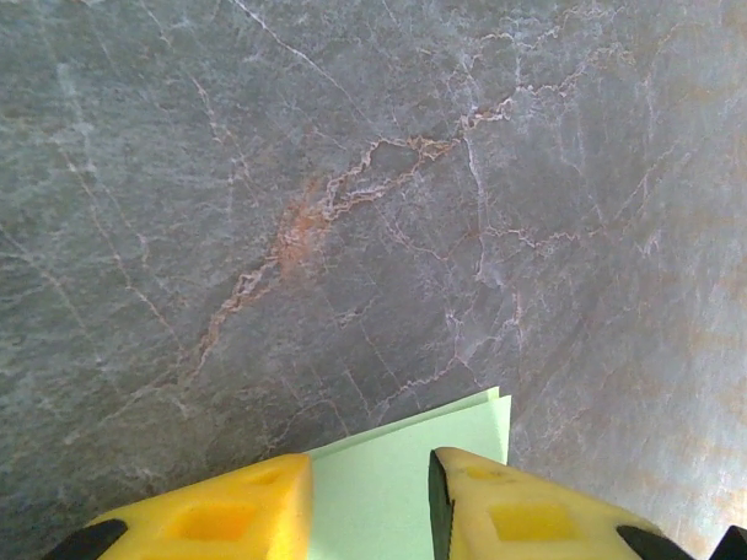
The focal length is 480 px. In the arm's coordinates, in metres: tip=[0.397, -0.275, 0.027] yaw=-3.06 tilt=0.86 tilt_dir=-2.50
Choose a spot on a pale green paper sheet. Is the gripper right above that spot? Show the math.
Pale green paper sheet: at (370, 522)
Spot straight below the gripper: (323, 457)
Error right in the image ~ 0.013 m
Error up in the image ~ -0.019 m
Image right, in the arm's axes = (cos(yaw), sin(yaw)) = (cos(-3.06), sin(-3.06)) = (-0.997, -0.082)
Image up, in the arm's axes = (-sin(yaw), cos(yaw)) = (0.082, -0.997)
Move = error right * image right + error up * image up = 0.013 * (-0.997, -0.082) + (-0.019) * (0.082, -0.997) = (-0.015, 0.018) m
Target = tip + move = (0.397, -0.275) + (-0.015, 0.018) = (0.382, -0.257) m
Length of the move = sqrt((-0.015)**2 + 0.018**2) = 0.023 m
Lined up (within 0.02 m)? 0.023 >= 0.02, so no
